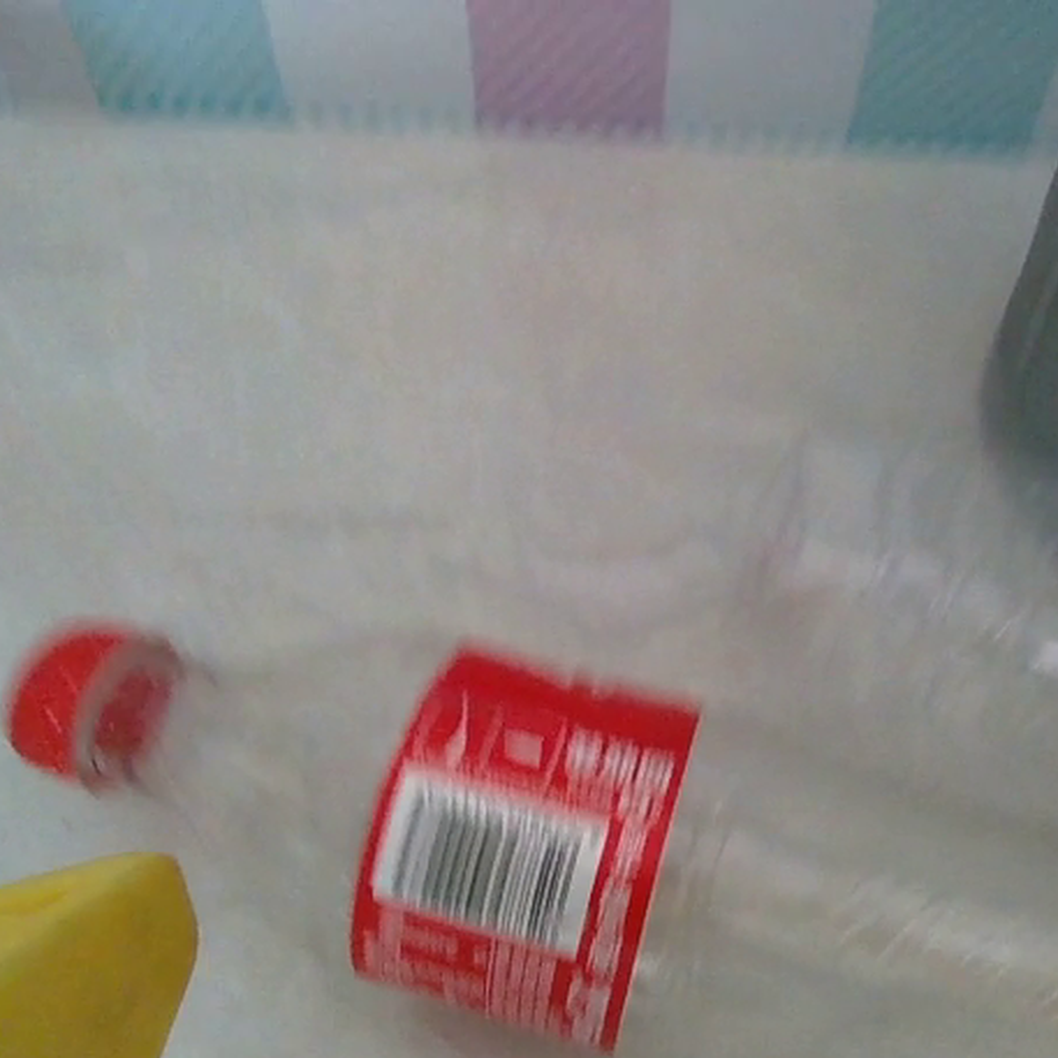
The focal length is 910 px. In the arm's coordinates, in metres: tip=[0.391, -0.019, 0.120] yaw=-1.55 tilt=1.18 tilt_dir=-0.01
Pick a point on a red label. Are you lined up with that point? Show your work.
Red label: at (515, 850)
Going straight down, the gripper lands at: (618, 1044)
Gap right in the picture ≈ -0.017 m
Gap up in the picture ≈ 0.023 m
Picture right, in the arm's axes = (cos(yaw), sin(yaw)) = (cos(-1.55), sin(-1.55)) = (0.021, -1.000)
Picture up, in the arm's axes = (-sin(yaw), cos(yaw)) = (1.000, 0.021)
Move = gap right × picture right + gap up × picture up = -0.017 × (0.021, -1.000) + 0.023 × (1.000, 0.021) = (0.023, 0.017) m
Target = tip + move = (0.391, -0.019) + (0.023, 0.017) = (0.414, -0.002) m
Distance to move = √(0.023² + 0.017²) = 0.029 m
Lined up (within 0.02 m)? 0.029 ≥ 0.02, so no
